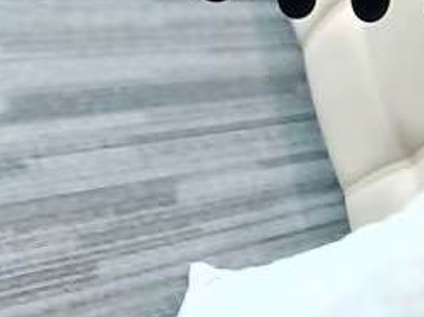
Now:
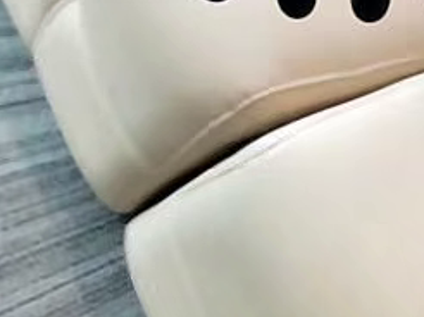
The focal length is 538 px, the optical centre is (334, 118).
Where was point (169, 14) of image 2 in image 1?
out of view
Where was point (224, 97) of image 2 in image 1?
out of view
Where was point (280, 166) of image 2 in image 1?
out of view
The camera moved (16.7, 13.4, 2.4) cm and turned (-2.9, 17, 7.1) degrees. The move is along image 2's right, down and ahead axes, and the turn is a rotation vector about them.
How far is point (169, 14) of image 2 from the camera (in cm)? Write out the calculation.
Match in image 1: out of view, so can't triangulate
Estimated depth ≈ 39.5 cm
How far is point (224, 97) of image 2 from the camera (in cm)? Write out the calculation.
Match in image 1: out of view, so can't triangulate
Estimated depth ≈ 39.2 cm
